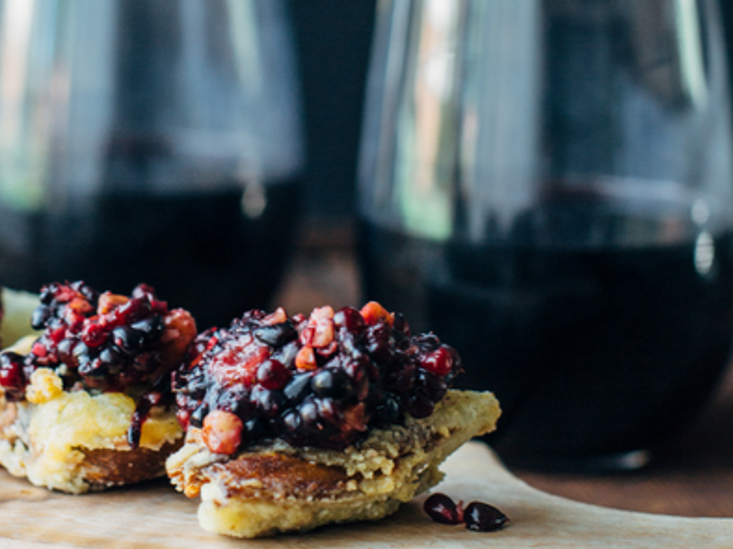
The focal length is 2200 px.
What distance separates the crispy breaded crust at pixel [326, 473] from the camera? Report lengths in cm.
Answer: 38.9 centimetres
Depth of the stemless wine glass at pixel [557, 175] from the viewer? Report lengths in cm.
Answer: 48.6 centimetres
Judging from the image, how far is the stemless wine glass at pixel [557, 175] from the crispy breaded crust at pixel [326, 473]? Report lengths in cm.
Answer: 12.5 centimetres
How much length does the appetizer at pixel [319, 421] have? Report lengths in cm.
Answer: 5.8 centimetres
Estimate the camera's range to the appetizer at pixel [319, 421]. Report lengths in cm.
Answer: 38.2 centimetres
